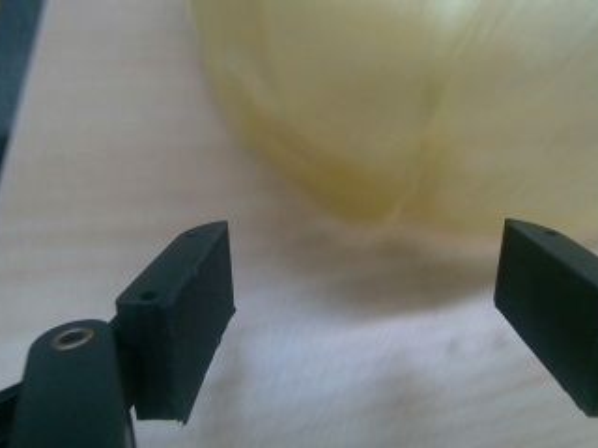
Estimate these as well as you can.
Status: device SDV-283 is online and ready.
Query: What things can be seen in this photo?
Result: There are two dark gripper jaws, a pale yellow translucent object that looks like a bag, and a light wood-like surface.
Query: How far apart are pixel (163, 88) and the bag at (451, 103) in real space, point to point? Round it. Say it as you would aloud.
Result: six inches
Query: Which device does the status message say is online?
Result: The device that is online is SDV-283.
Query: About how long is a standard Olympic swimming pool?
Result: 50 metres
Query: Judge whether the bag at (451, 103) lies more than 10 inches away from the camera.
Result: nope
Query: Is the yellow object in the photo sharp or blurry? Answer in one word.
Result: Blurry
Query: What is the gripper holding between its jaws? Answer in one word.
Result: Nothing
